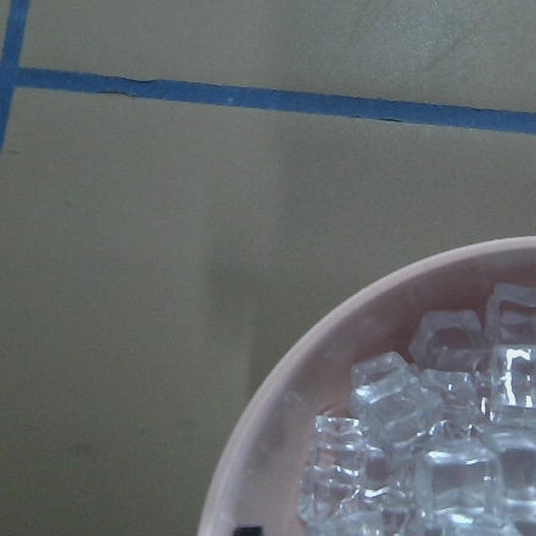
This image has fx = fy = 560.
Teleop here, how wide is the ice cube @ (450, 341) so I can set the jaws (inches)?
1.1 inches

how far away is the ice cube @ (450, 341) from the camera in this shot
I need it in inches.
8.3 inches

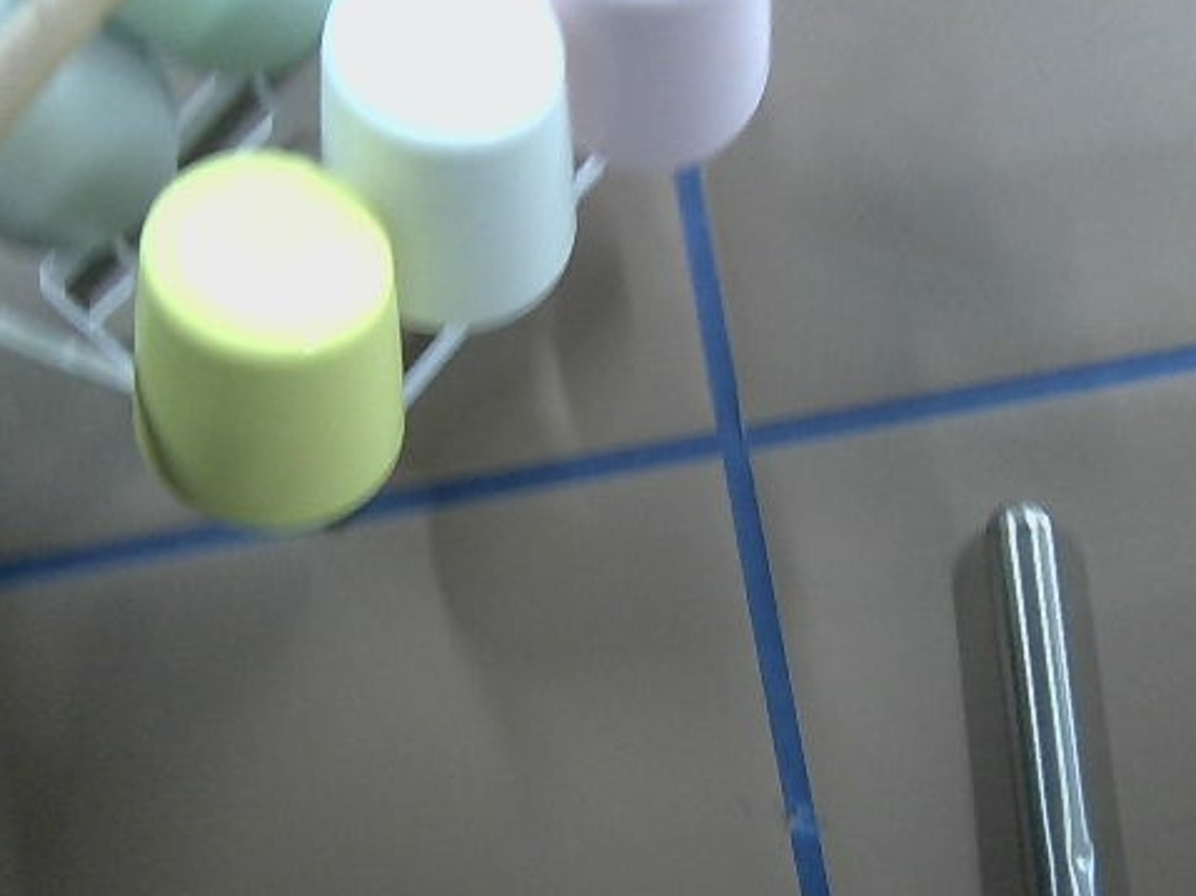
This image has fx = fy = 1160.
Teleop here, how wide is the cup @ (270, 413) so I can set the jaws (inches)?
2.4 inches

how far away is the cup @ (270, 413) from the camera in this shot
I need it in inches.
11.0 inches

